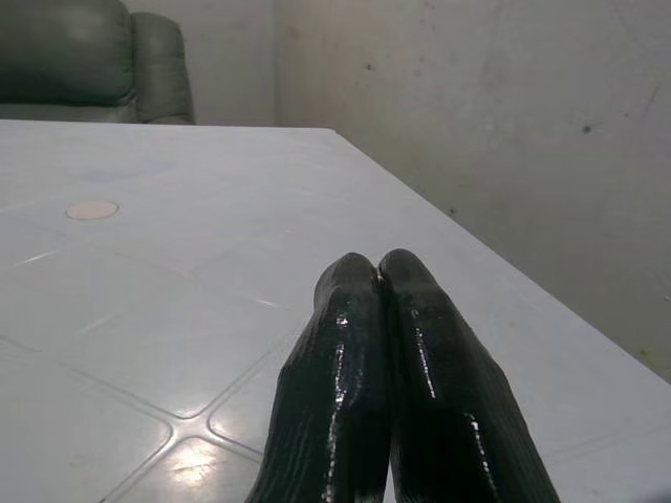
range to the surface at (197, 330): 279mm.
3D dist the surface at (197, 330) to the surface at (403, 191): 360mm.
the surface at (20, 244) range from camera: 355mm.
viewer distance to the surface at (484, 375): 63mm.
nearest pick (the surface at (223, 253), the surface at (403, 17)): The surface at (223, 253).
